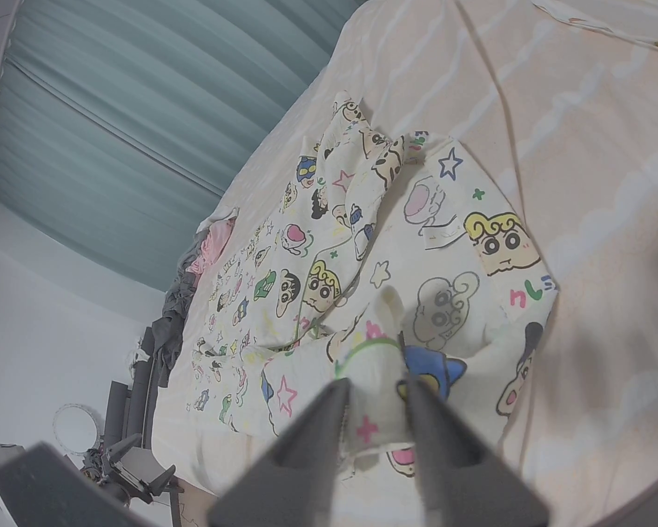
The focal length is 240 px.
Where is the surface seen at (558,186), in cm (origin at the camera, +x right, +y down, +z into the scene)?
(12.7, -4.3, 9.3)

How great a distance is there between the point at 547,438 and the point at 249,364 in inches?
10.52

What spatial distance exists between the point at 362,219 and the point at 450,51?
0.21 metres

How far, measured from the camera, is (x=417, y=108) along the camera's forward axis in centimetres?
21.5

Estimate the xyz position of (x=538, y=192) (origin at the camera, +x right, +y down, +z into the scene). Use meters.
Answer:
(0.120, -0.041, 0.103)

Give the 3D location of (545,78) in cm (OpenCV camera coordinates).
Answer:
(15.7, -14.0, 10.5)

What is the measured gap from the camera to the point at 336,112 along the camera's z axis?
303 millimetres

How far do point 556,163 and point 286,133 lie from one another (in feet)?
2.79

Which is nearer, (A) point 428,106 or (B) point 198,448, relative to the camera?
(A) point 428,106

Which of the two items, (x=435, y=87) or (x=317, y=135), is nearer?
(x=435, y=87)

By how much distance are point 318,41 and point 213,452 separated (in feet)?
5.65

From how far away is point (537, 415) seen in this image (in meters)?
0.07

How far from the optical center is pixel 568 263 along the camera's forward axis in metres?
0.08

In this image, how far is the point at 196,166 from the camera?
61.85 inches

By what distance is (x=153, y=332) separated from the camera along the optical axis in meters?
0.81

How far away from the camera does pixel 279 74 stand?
1.20m

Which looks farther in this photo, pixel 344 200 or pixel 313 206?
pixel 313 206

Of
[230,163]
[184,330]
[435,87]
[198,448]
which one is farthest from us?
[230,163]

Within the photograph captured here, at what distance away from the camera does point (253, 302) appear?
0.31m

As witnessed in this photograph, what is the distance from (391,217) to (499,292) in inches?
4.16

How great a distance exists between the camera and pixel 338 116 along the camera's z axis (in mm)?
299

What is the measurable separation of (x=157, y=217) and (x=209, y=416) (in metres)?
2.03

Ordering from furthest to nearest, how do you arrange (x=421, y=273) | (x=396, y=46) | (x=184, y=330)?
(x=184, y=330) > (x=396, y=46) > (x=421, y=273)
